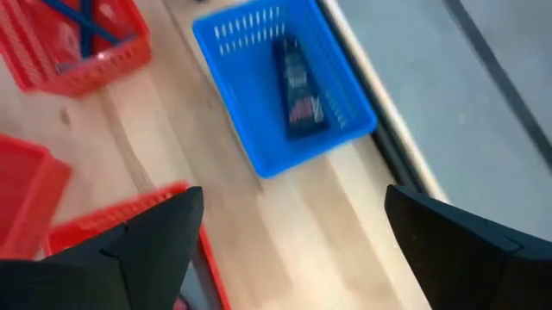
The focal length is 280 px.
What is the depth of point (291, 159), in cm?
22.6
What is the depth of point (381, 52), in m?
1.146
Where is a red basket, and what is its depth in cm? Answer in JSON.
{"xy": [28, 196], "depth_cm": 21.3}
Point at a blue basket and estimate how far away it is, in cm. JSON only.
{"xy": [236, 33], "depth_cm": 27.0}
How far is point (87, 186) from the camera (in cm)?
26.5
